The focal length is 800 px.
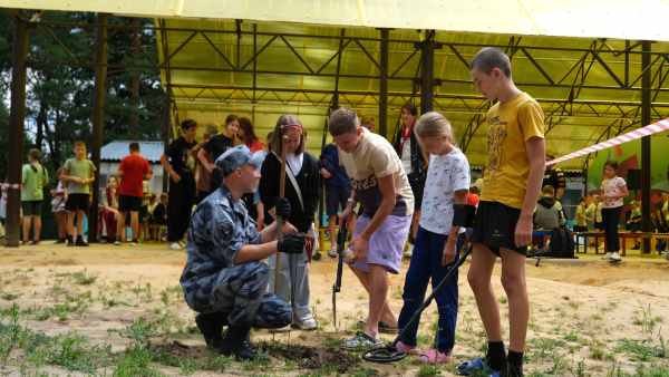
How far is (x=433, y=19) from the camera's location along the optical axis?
37.4ft

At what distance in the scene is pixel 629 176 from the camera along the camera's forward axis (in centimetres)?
1906

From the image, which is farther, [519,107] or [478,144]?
[478,144]

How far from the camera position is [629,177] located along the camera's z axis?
19109mm

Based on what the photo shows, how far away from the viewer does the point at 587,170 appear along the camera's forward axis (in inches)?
1014

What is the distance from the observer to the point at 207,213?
434cm

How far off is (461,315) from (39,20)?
8.98 m

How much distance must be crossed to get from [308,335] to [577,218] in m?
16.6

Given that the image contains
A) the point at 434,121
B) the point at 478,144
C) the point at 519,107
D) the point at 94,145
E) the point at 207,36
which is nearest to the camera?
the point at 519,107

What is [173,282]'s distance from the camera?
754cm

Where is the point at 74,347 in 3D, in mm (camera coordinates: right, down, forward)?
(-1419, 866, 4379)

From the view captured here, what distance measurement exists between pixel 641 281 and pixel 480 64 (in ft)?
19.6

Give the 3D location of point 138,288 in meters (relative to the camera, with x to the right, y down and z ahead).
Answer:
(-1.71, 0.87, 7.04)

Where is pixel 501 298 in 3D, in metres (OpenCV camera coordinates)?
(1.54, 1.01, 7.41)

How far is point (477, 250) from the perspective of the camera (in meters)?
4.05

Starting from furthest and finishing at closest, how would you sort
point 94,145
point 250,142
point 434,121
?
point 94,145, point 250,142, point 434,121

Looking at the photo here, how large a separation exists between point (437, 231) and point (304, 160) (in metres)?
1.43

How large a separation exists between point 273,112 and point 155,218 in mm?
6301

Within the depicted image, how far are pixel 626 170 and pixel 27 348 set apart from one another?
761 inches

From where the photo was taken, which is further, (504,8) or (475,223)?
(504,8)

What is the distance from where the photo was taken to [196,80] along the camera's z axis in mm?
19938

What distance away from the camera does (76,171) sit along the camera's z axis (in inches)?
491

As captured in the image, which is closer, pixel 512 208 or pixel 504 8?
pixel 512 208
